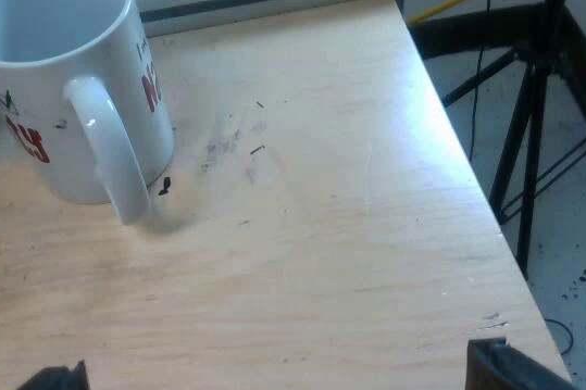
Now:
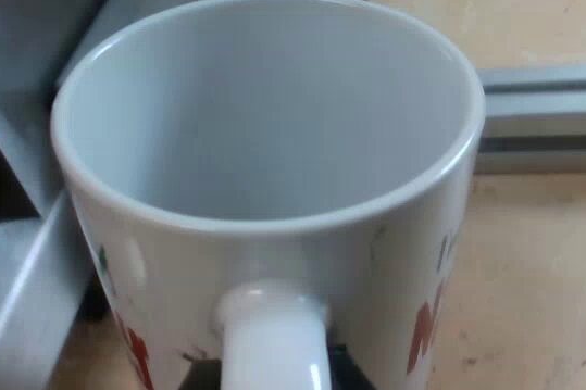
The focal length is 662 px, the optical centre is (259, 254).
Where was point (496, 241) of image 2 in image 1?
[179, 68]
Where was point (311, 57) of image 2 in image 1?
out of view
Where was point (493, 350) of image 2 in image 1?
[184, 121]
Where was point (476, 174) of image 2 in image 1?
[162, 34]
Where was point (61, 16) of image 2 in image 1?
out of view
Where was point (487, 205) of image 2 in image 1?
[171, 50]
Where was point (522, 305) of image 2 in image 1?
[197, 97]
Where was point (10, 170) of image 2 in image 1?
out of view
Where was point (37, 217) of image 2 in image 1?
out of view
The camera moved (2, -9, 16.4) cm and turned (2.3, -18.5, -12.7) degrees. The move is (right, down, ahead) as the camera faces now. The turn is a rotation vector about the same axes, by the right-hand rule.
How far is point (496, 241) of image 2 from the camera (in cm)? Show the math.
Match in image 1: (179, 68)
Lens distortion: small
With the camera's turn undone = (179, 68) rotated by (-2.3, 18.5, 12.7) degrees = (434, 103)
Disparity in y = 103 - 241 = -138 px
Pixels from centre = 103 - 254 = -151 px
Depth = (focal length × move down - pixels from centre × move ahead) / disparity = (662 × (-9) - (-151) × 16.4) / (-138) = (-5958 - (-2476.4)) / (-138) = -3481.6 / (-138) = 25.2 cm
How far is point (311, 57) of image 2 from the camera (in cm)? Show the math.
Match in image 1: out of view, so can't triangulate
Estimated depth ≈ 16.0 cm
